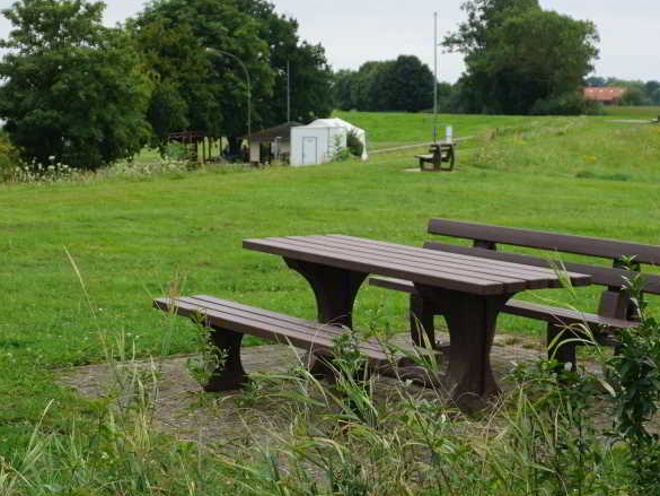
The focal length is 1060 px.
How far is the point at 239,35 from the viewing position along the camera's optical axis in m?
57.8

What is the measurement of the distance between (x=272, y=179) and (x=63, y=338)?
18.0 meters

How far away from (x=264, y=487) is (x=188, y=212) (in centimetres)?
1424

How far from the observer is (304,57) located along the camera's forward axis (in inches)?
2690

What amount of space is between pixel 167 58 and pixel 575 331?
4928cm

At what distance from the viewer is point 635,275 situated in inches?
119

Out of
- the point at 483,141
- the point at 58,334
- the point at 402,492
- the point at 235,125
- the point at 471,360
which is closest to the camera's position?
the point at 402,492

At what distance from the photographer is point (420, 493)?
9.98 feet

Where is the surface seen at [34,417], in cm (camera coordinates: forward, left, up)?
(577, 162, -92)

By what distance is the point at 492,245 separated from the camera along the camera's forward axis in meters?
8.16

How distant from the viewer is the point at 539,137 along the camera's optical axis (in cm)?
3761

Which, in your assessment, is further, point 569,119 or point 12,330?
point 569,119

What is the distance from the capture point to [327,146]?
1807 inches

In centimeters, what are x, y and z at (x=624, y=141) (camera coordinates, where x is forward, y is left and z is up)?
(3455, -942, 343)

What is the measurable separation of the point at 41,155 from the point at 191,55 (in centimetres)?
1374

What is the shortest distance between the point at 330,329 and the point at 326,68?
219 ft

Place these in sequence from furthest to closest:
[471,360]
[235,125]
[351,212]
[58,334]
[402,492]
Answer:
[235,125] → [351,212] → [58,334] → [471,360] → [402,492]

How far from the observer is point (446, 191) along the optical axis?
22.1 meters

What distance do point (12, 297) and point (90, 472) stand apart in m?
6.67

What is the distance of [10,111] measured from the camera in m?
41.7

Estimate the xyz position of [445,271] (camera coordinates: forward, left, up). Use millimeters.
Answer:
(5922, -631, -127)

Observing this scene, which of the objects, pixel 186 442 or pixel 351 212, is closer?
pixel 186 442
